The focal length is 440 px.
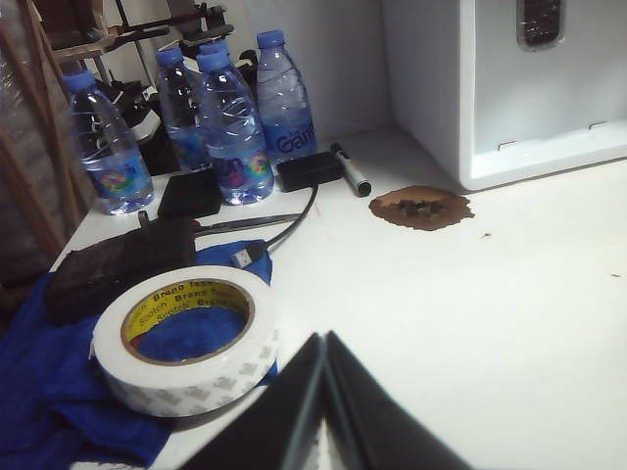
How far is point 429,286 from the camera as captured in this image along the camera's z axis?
13.67 inches

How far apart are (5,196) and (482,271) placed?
1.720 m

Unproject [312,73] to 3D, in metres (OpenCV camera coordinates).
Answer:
(-0.011, -0.228, 0.619)

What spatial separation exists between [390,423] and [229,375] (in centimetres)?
19.3

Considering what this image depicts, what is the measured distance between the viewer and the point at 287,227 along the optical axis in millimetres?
456

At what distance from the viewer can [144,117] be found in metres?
2.828

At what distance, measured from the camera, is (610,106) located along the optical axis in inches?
18.28

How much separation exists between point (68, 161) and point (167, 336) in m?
1.713

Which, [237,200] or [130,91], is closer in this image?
[237,200]

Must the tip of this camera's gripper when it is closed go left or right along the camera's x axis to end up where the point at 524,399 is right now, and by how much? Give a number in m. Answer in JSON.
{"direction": "right", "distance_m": 0.127}

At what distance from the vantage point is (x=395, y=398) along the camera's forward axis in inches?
10.61

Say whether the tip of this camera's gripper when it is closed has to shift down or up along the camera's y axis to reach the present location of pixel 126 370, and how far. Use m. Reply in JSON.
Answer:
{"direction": "down", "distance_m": 0.034}

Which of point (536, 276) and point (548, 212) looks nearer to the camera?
point (536, 276)

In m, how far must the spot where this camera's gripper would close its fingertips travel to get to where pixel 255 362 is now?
0.164

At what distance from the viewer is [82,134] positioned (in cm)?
52.6

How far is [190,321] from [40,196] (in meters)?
1.608

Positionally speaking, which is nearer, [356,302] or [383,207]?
[356,302]

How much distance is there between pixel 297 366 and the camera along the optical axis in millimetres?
110

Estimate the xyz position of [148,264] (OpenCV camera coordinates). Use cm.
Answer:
(-13.5, 2.2, 35.0)

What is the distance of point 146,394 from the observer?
0.841 feet

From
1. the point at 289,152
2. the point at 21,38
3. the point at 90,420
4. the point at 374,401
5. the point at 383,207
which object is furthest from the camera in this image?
the point at 21,38

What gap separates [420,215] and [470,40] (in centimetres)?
15.9

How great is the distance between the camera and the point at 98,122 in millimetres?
524

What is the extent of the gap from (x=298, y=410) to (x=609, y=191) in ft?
1.398

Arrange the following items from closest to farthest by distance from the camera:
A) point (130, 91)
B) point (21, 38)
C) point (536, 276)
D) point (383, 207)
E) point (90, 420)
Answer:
point (90, 420) < point (536, 276) < point (383, 207) < point (21, 38) < point (130, 91)

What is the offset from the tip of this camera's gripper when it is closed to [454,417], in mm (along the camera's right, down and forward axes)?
(87, 59, 139)

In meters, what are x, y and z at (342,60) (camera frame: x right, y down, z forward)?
(0.030, -0.244, 0.612)
